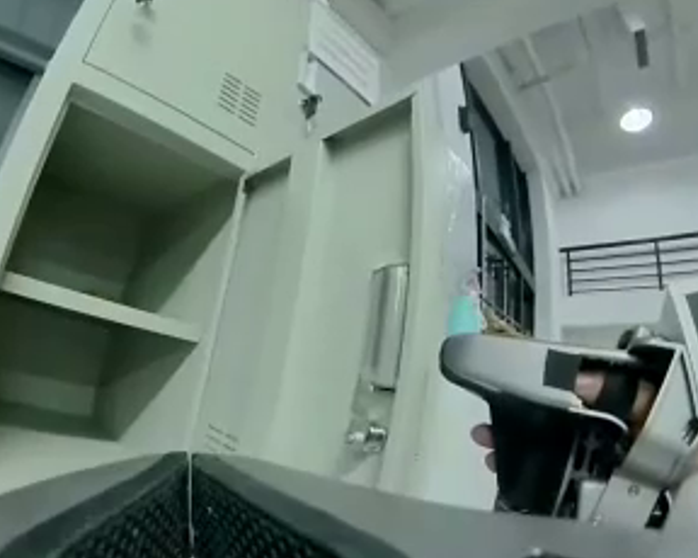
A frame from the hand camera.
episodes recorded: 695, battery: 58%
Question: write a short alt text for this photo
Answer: a tilted view of an open, empty metal cabinet with a hand-held device off to the right.

Question: Tell me how far it is between the surface at (515, 156) and the surface at (466, 496). Round it. Spell it out.
Answer: Two hundred forty-two inches

Question: From the camera's point of view, is the shelves located at (59, 326) more than 9.9 inches away?
Answer: Yes

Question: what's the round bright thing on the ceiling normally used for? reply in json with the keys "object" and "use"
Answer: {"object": "ceiling light", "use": "lighting up the room"}

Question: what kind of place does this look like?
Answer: it looks like an indoor room with white walls, a high ceiling and a black railing in the background.

Question: what is distance between the surface at (146, 195) and the shelves located at (59, 326)
Round it. Spell it out.
Answer: Thirteen inches

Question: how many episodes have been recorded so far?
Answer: 695 episodes

Question: Less than 50 inches between the lens and the surface at (47, 372)?
Answer: Yes

